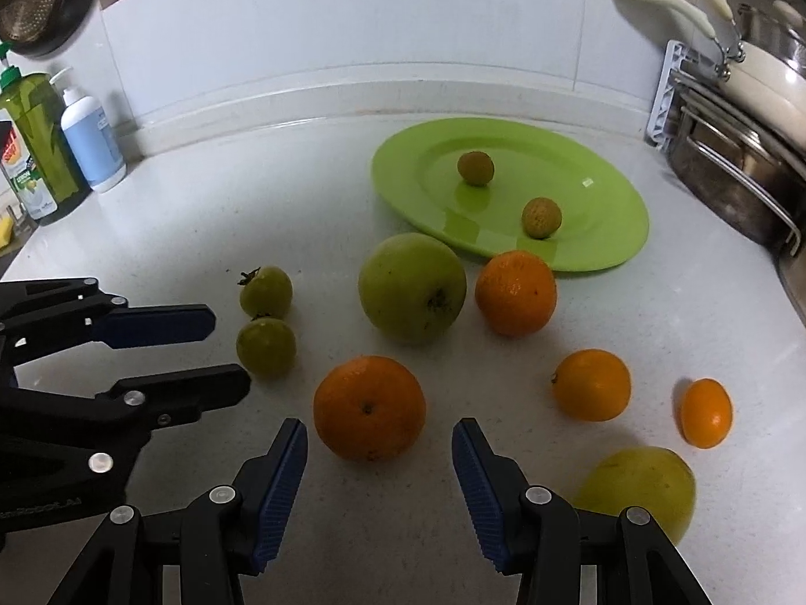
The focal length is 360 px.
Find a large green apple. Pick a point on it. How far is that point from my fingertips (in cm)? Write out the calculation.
Where the fingertips would meet: pixel (383, 427), depth ≈ 12.9 cm
Large green apple: pixel (412, 288), depth ≈ 14.5 cm
Ahead = object depth - fingertip depth = 14.5 - 12.9 = 1.6 cm
Right of the fingertips ≈ 1.2 cm
Down from the fingertips ≈ -5.3 cm
Total distance = √(ahead² + right² + down²) = √(1.6² + 1.2² + (-5.3)²) = 5.7 cm
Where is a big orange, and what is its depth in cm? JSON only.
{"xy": [370, 408], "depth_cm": 12.0}
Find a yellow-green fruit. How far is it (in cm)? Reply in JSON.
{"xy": [642, 488], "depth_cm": 8.5}
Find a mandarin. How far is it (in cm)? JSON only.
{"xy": [517, 292], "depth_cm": 15.2}
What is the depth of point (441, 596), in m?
0.106
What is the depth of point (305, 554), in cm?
11.9
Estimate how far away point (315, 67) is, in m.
0.330
